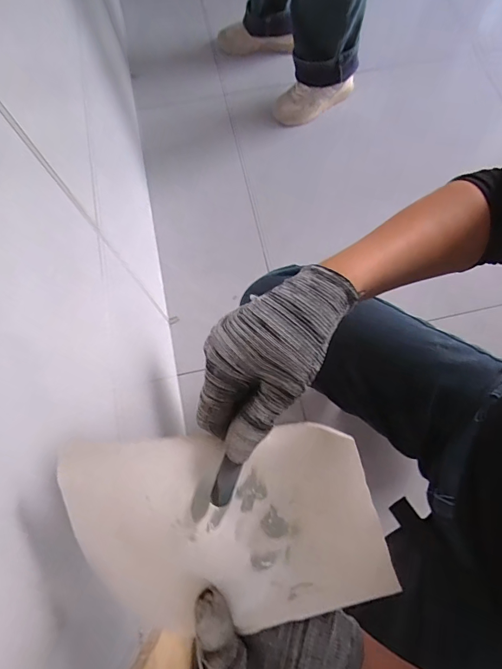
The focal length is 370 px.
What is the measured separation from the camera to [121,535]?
0.770 ft

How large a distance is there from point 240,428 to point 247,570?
0.096 metres

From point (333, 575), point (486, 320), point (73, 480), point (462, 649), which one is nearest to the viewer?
point (73, 480)

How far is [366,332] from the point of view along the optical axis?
511mm

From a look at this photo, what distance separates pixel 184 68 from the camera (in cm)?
106.2

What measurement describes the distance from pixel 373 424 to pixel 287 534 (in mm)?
325

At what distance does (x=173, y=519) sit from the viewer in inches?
9.30

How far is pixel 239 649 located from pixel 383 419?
367 millimetres

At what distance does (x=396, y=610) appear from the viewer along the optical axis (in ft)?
1.511

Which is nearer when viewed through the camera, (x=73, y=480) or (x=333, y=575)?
(x=73, y=480)

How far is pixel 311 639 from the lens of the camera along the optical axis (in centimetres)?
24.5

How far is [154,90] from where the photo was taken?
1.073 m

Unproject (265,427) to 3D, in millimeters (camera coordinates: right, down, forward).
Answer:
(9, 59, 238)

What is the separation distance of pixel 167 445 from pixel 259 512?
0.083 m

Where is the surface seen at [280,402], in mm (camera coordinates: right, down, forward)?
(19, 43, 235)

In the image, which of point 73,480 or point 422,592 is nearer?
point 73,480

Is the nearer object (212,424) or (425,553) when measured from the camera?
(212,424)

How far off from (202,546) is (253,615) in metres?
0.055

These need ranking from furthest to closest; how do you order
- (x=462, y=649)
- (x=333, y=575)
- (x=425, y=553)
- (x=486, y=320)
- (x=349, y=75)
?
(x=349, y=75) → (x=486, y=320) → (x=425, y=553) → (x=462, y=649) → (x=333, y=575)

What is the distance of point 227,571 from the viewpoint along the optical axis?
24.2 centimetres

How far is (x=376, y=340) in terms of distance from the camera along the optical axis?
0.510 meters

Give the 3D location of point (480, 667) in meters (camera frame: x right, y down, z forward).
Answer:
(0.254, 0.367, 0.413)

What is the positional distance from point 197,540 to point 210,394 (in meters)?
0.093
